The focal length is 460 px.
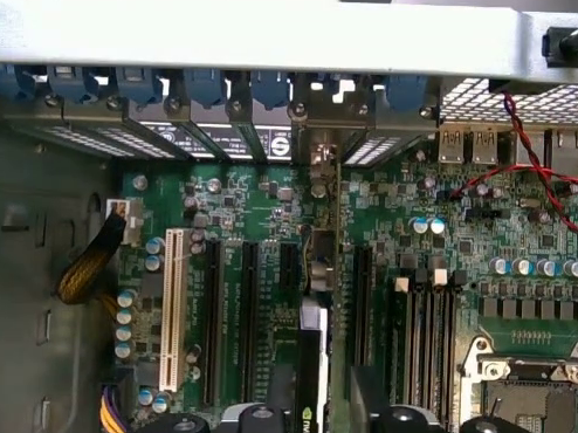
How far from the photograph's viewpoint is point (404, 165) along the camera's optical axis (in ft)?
0.850

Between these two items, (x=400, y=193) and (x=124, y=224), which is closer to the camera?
(x=124, y=224)

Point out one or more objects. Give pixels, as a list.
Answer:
- gpu (311, 386)

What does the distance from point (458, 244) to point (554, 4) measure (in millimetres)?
158

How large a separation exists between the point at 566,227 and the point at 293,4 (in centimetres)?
22.3

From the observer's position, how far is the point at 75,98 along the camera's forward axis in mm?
142

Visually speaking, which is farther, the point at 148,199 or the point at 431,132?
the point at 148,199

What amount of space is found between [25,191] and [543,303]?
260 mm

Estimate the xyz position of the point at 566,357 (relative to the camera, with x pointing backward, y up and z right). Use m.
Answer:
(-0.257, -0.078, 0.154)

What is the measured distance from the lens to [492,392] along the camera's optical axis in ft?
0.836

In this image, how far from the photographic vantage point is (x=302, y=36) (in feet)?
0.353

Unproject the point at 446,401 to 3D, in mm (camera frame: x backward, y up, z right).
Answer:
(-255, -102, 86)

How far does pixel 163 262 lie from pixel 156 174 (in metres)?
0.050

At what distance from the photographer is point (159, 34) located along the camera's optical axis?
0.352 feet

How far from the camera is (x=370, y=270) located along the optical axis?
249 mm

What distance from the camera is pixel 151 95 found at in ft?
0.461

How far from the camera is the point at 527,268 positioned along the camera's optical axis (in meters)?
0.250

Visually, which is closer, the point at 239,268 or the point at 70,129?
the point at 70,129
